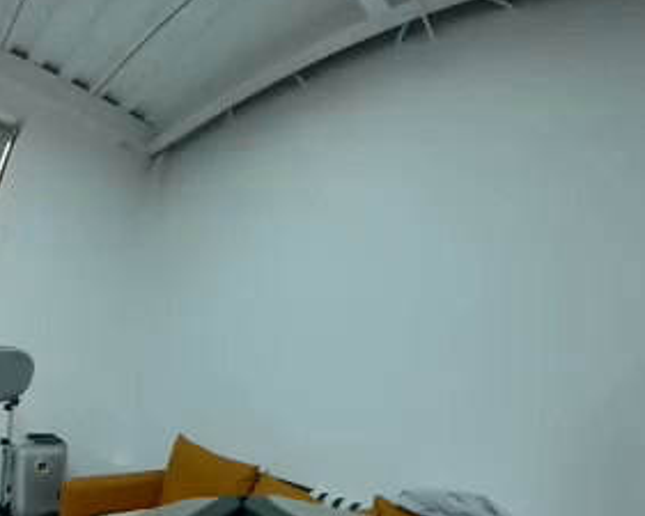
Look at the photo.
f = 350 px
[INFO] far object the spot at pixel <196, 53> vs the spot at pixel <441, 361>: spot at pixel <196, 53>
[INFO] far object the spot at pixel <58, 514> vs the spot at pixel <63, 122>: spot at pixel <63, 122>
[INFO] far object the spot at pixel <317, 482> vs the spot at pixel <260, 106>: spot at pixel <260, 106>
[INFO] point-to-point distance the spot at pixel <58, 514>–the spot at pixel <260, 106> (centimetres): 265
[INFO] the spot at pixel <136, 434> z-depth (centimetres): 173
